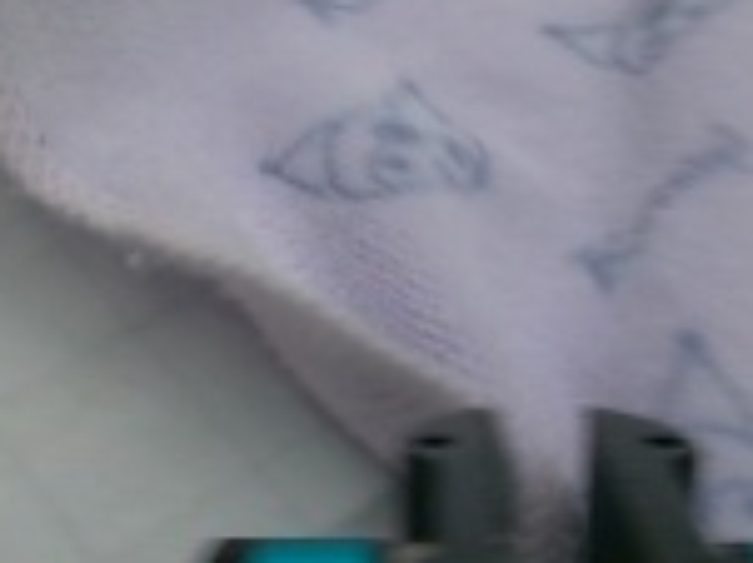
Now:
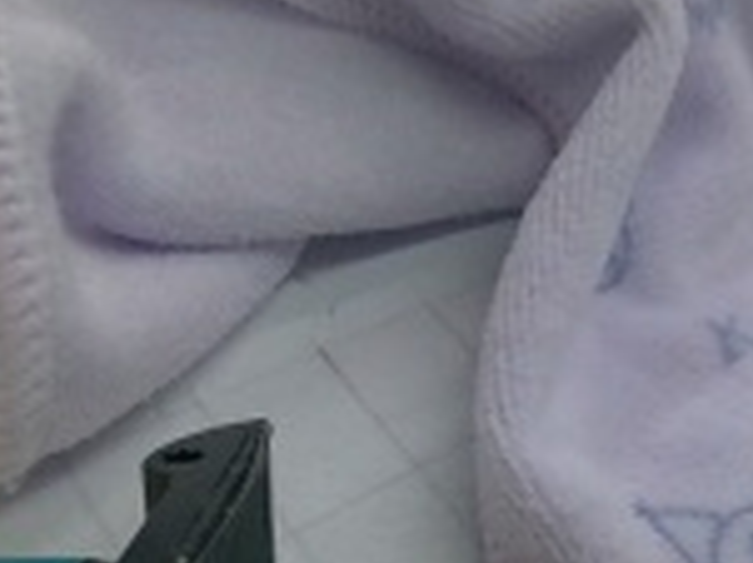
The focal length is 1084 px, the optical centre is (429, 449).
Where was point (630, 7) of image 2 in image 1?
out of view
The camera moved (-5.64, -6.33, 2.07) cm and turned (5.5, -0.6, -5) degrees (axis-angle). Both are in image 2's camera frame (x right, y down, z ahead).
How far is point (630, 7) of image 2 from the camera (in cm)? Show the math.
Match in image 1: out of view, so can't triangulate
Depth ≈ 13.8 cm
